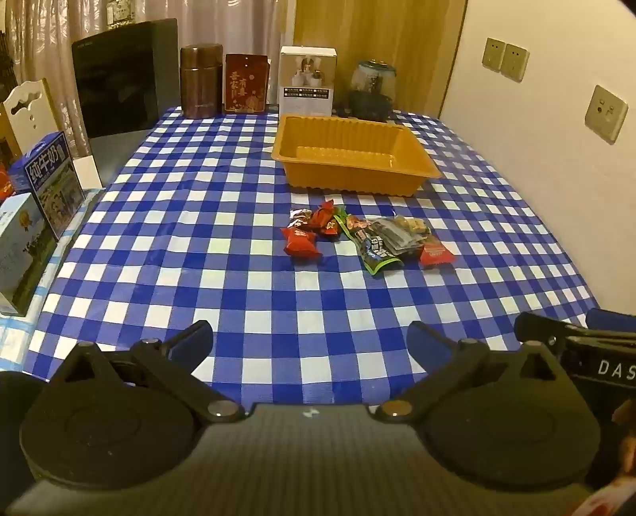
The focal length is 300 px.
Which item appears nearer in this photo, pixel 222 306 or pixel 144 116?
pixel 222 306

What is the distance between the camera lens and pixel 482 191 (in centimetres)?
54.8

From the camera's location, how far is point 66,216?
71.0 cm

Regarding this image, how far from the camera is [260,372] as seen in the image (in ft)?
0.840

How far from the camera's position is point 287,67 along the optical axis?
23.64 inches

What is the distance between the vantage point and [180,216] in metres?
0.401

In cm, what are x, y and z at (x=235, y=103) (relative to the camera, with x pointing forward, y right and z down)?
(67.8, -19.4, -38.0)

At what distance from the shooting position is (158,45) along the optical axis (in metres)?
0.673

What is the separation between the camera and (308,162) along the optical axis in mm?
424

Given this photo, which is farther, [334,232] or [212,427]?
[334,232]

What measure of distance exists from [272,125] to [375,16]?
1.449ft

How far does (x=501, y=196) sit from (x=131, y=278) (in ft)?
2.269

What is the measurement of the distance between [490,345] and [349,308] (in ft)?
0.585

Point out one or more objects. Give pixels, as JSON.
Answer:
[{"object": "empty orange plastic tray", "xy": [353, 158]}]

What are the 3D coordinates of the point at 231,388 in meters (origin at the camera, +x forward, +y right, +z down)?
(0.241, -0.071, 0.124)

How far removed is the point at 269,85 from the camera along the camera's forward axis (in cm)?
77.4

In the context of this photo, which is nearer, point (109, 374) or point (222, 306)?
point (109, 374)

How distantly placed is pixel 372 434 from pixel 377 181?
1.463 feet
